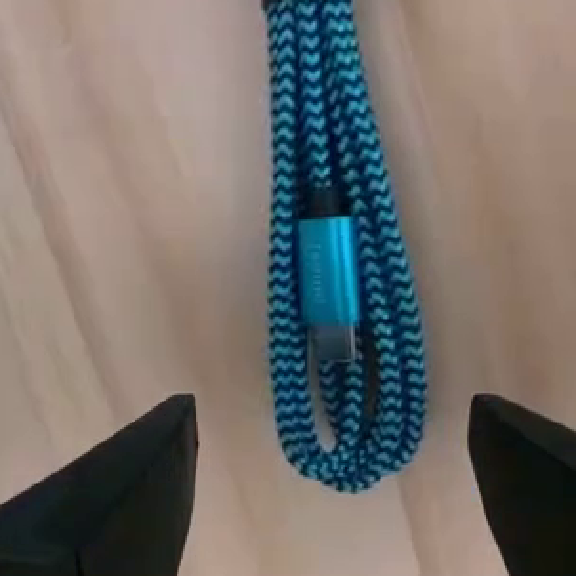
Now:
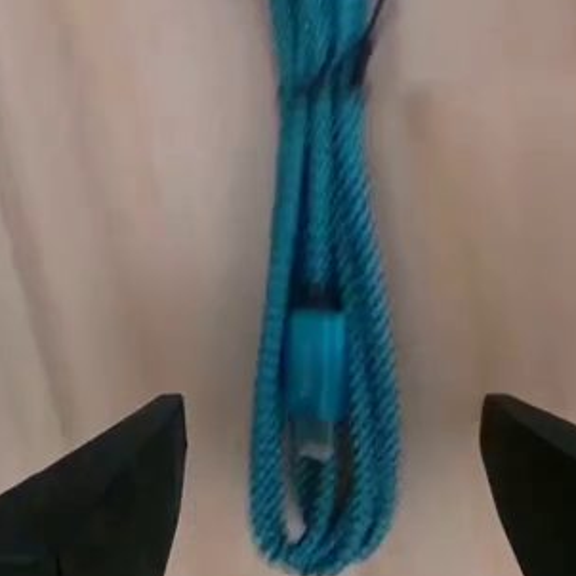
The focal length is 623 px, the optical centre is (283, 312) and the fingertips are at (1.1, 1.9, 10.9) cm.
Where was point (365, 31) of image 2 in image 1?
out of view
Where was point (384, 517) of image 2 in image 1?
[414, 427]
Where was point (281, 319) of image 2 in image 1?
[288, 230]
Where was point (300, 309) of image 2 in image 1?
[306, 217]
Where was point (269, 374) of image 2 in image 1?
[282, 292]
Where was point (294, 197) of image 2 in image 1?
[289, 104]
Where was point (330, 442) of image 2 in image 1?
[352, 346]
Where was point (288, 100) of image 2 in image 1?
[273, 5]
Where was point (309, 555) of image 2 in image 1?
[343, 467]
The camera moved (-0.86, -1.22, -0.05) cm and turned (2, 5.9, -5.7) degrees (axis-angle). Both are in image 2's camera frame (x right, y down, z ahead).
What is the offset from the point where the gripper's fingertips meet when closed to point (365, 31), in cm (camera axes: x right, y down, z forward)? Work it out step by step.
Match in image 1: out of view, so can't triangulate
Depth ≈ 10.2 cm
Right of the camera = (x - centre x) × depth / focal length = (365 - 283) × 10.2 / 623 = 1.3 cm
Down from the camera = (y - centre y) × depth / focal length = (31 - 312) × 10.2 / 623 = -4.6 cm
From the fingertips = (right, down, depth) - fingertips = (1.3, -4.6, 10.2) - (1.1, 1.9, 10.9) = (0.2, -6.5, -0.7) cm
If I closed now, would that point be between the fingertips? no
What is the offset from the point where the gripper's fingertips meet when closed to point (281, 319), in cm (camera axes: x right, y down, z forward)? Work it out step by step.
Match in image 1: (288, 230)
Lens distortion: small
With the camera's turn undone = (288, 230) rotated by (-2, -5.9, 5.7) degrees = (231, 249)
Disparity in y = 249 - 319 = -70 px
Pixels from centre = 249 - 312 = -63 px
Depth = (focal length × move down - pixels from centre × move ahead) / disparity = (623 × (-1.22) - (-63) × (-0.05)) / (-70) = (-760.06 - 3.15) / (-70) = -763.21 / (-70) = 10.9 cm
Right of the camera = (x - centre x) × depth / focal length = (281 - 283) × 10.9 / 623 = 0.0 cm
Down from the camera = (y - centre y) × depth / focal length = (319 - 312) × 10.9 / 623 = 0.1 cm
From the fingertips = (right, down, depth) - fingertips = (0.0, 0.1, 10.9) - (1.1, 1.9, 10.9) = (-1.1, -1.8, 0.0) cm
If I closed now, would that point be between the fingertips? maybe
